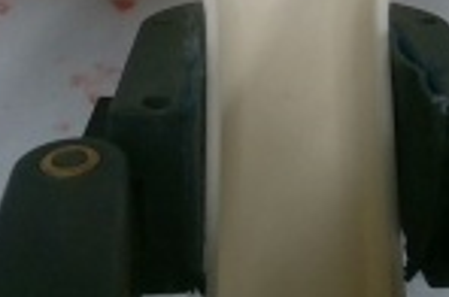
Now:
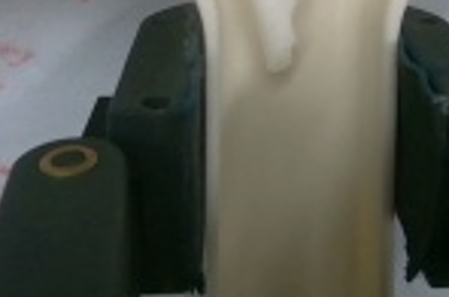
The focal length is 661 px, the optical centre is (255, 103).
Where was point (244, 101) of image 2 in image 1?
moved
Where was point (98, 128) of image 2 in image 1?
on the gripper
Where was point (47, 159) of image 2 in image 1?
on the gripper
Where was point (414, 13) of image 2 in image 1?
on the gripper
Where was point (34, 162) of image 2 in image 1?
on the gripper
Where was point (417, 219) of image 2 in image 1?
on the gripper
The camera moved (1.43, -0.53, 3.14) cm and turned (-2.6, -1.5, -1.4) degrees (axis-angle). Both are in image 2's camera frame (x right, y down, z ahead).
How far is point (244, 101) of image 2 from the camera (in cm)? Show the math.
Same point in image 1: it moved, so can't triangulate
Depth ~ 9.9 cm
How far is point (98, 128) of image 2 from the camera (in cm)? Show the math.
Same point in image 1: it moves with the camera, so can't triangulate
Depth ~ 8.4 cm
